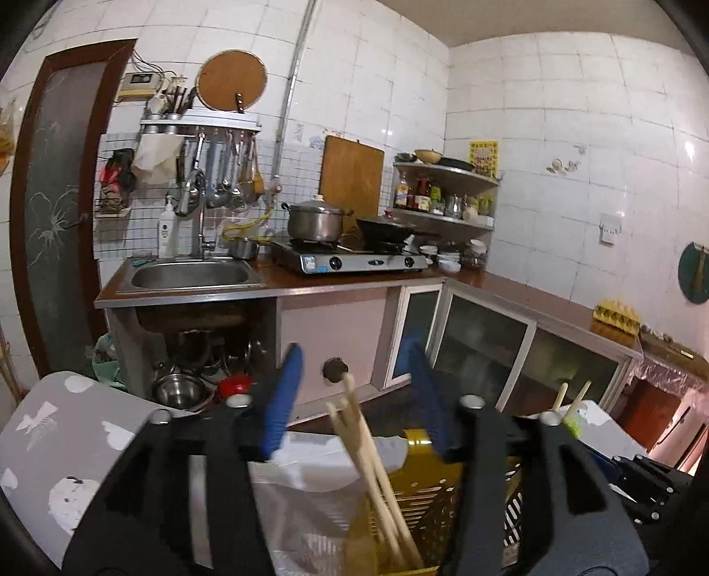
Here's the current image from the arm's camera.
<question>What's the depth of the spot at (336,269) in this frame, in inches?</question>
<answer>From the viewpoint of this photo, the spot at (336,269) is 41.8in away.</answer>
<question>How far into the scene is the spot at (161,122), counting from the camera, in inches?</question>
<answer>From where the picture was taken, the spot at (161,122) is about 31.7in away.</answer>
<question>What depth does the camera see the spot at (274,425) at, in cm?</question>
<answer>The spot at (274,425) lies at roughly 7.7cm from the camera.</answer>
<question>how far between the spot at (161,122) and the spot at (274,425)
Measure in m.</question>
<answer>The real-world distance between the spot at (161,122) and the spot at (274,425) is approximately 1.311m.</answer>
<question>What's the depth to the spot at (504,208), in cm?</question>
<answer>The spot at (504,208) appears at a camera distance of 162.6cm.</answer>
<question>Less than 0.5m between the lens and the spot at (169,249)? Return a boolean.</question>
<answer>False</answer>
